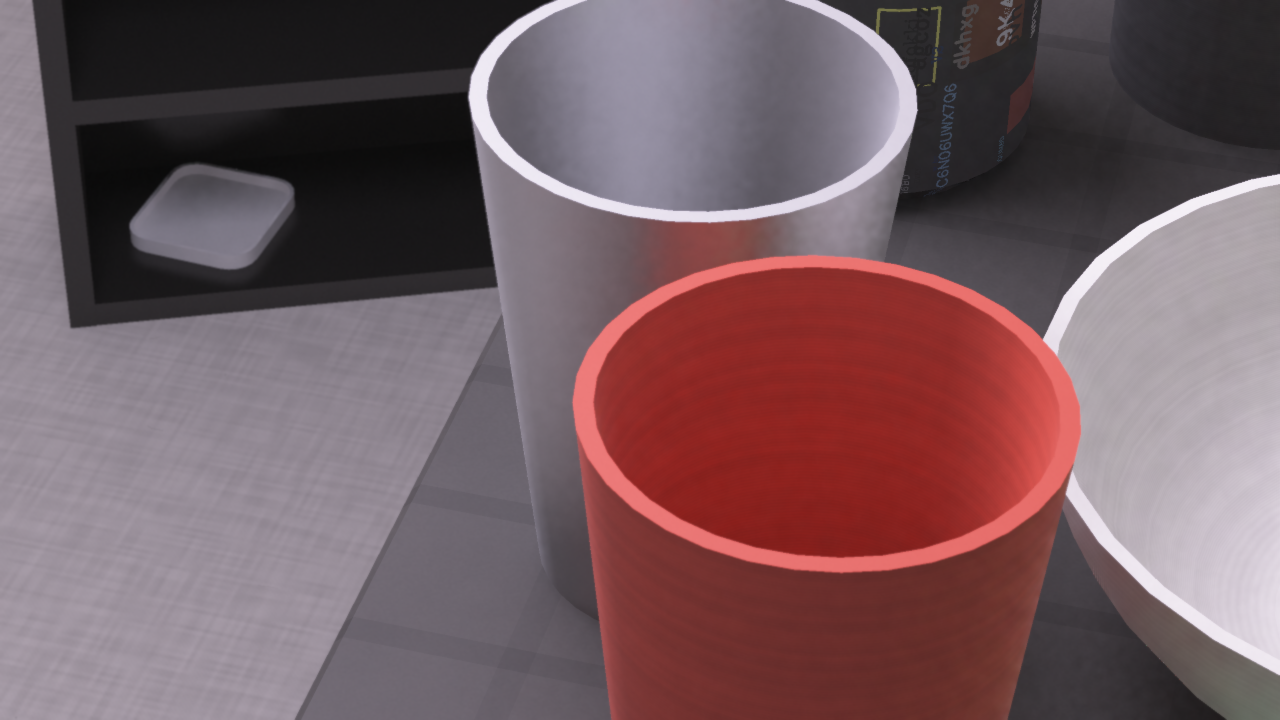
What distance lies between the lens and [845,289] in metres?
0.50

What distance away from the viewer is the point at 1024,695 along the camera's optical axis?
0.59m

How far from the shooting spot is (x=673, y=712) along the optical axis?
1.552 feet

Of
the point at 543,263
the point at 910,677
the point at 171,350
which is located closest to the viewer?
the point at 910,677

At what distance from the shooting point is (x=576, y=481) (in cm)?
57.7

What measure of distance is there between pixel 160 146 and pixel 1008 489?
5.823 ft

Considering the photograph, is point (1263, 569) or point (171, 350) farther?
point (171, 350)

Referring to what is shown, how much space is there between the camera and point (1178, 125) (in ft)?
2.41

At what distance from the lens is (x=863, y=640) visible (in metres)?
0.45

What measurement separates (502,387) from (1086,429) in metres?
0.13

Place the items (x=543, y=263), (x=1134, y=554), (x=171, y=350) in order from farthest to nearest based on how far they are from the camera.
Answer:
(x=171, y=350) → (x=1134, y=554) → (x=543, y=263)

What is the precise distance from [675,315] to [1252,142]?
0.905ft

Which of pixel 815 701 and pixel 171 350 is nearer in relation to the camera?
pixel 815 701

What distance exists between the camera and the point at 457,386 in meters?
2.06

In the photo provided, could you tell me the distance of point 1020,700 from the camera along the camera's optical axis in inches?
23.02

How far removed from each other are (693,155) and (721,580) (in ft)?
0.55

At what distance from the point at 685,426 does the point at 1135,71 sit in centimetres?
27.2

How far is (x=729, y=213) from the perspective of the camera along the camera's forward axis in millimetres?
526

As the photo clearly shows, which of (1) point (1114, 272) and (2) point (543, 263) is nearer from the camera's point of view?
(2) point (543, 263)

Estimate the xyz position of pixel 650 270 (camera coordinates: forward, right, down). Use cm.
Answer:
(53.2, 0.2, -1.5)

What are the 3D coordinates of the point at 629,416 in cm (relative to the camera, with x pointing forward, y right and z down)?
(49.1, -0.2, 0.9)

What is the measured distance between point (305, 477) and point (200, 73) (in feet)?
0.88

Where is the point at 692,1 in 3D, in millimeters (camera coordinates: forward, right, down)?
(584, 10, -66)
